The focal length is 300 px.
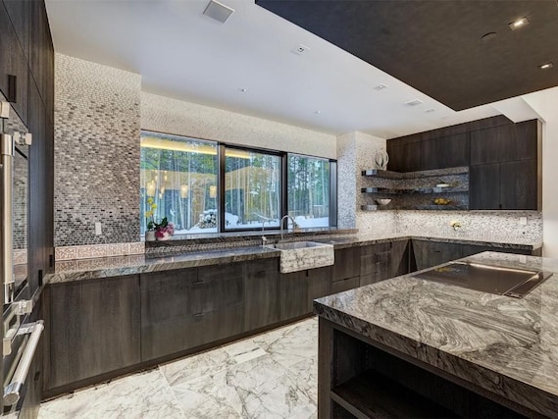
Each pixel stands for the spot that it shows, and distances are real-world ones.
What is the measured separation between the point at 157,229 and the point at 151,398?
1.52 m

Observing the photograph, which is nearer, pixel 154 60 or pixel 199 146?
pixel 154 60

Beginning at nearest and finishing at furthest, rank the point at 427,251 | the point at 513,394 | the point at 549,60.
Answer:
the point at 513,394, the point at 549,60, the point at 427,251

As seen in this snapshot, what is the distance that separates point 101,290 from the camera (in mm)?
2243

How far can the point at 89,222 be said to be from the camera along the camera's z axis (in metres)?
2.60

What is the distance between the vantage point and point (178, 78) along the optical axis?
2920 mm

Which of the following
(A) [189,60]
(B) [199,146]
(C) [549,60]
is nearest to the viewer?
(C) [549,60]

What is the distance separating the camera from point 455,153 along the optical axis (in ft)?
15.4

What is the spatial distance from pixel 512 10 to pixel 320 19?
77 centimetres

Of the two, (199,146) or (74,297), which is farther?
(199,146)

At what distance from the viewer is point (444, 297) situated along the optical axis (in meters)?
1.41

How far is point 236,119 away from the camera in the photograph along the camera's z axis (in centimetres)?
402

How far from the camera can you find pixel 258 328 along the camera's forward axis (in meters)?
3.07

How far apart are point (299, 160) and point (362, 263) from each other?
192 cm

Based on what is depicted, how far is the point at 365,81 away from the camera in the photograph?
117 inches

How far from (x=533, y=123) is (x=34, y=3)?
17.5 feet

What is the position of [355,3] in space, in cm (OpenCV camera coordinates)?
(31, -82, 116)

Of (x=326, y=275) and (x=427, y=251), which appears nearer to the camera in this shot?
(x=326, y=275)

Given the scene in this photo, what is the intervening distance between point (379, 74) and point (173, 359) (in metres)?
3.21

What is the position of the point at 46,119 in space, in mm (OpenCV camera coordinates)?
(-1594, -620, 2089)

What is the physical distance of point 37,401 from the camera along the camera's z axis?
6.10ft

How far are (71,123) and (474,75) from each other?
3016 millimetres

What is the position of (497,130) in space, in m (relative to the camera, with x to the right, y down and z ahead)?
(3.22, -1.15, 4.23)
